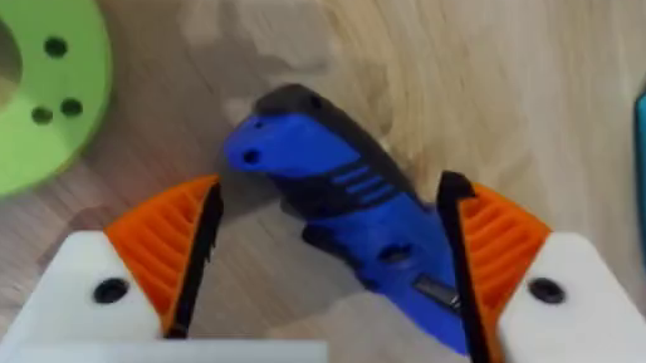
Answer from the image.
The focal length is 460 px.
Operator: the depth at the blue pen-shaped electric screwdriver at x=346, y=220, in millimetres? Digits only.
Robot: 201
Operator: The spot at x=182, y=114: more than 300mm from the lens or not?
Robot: No
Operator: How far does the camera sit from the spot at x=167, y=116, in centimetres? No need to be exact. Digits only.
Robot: 18
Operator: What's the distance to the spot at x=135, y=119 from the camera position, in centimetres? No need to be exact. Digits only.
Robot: 18
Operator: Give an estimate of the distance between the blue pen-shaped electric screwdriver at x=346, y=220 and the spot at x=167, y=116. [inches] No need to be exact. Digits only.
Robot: 3
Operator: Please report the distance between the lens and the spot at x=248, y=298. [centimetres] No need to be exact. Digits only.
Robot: 23
